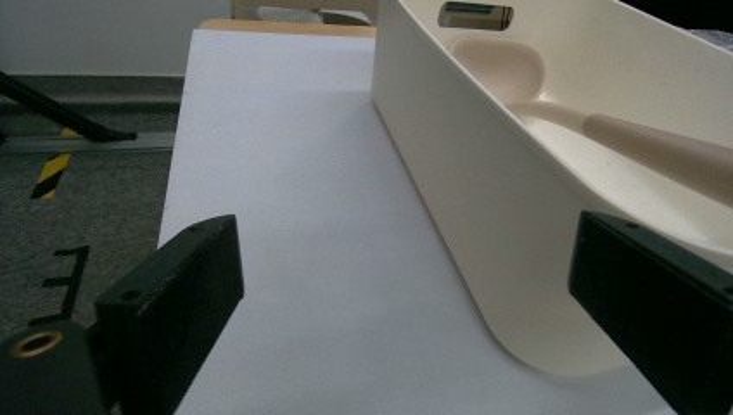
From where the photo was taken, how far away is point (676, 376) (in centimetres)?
6.6

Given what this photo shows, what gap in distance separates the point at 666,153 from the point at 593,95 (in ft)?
0.669

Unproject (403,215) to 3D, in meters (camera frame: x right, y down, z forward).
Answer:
(0.022, 0.004, 0.224)

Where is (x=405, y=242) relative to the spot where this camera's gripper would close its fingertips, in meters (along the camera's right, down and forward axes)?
(0.012, 0.012, 0.095)

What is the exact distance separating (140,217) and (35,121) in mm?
575

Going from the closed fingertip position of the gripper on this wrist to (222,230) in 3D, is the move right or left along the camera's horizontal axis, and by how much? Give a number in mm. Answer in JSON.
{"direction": "left", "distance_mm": 43}

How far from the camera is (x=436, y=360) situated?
16.3 cm

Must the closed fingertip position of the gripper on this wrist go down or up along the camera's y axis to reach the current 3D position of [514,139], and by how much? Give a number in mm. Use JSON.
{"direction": "up", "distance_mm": 31}

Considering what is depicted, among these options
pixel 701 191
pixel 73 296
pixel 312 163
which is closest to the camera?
pixel 701 191

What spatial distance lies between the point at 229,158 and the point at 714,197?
0.776 ft

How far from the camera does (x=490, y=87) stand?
336mm

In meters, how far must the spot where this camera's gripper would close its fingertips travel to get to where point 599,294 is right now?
0.053

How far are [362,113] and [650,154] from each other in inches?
7.79

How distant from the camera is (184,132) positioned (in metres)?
0.253

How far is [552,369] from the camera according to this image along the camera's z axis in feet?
0.521

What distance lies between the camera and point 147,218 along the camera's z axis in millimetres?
957

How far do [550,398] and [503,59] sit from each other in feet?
0.901

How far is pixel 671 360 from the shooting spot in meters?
0.066

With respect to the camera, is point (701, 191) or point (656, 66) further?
point (656, 66)

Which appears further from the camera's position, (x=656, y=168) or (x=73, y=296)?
(x=73, y=296)

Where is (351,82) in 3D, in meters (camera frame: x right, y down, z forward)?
(-0.014, -0.112, 0.335)

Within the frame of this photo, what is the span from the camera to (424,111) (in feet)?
0.662

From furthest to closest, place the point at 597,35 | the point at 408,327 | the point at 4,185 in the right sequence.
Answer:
the point at 4,185
the point at 597,35
the point at 408,327

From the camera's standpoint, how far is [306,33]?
402mm

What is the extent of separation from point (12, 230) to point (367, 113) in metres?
1.026

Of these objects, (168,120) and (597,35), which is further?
(168,120)

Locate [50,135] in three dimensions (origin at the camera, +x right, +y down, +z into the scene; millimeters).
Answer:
(-956, -218, 1125)
